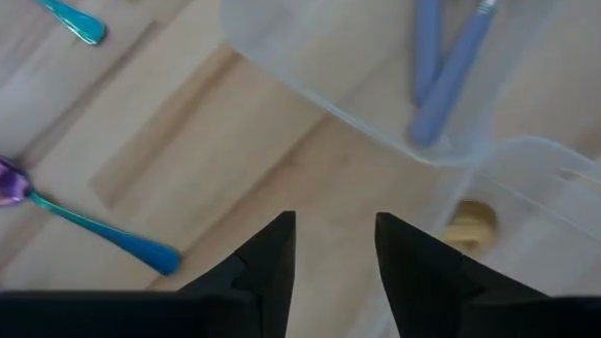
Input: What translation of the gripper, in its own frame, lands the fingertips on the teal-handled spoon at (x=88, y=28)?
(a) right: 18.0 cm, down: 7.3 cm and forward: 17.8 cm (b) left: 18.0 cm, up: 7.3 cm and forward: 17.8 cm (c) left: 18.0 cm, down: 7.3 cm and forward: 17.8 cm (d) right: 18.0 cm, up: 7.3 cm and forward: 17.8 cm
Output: (b)
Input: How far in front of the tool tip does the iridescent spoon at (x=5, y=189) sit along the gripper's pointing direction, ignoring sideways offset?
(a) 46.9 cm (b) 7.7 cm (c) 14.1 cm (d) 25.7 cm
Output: (c)
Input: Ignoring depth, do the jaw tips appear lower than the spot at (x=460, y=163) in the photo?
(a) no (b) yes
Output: (b)
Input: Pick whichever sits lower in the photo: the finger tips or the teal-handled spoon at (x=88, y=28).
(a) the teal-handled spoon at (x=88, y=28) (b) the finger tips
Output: (b)
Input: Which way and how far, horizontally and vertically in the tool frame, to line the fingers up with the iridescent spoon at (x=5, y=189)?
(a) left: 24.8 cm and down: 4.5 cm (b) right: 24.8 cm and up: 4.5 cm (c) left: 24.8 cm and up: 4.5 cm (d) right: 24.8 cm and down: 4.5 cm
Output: (a)
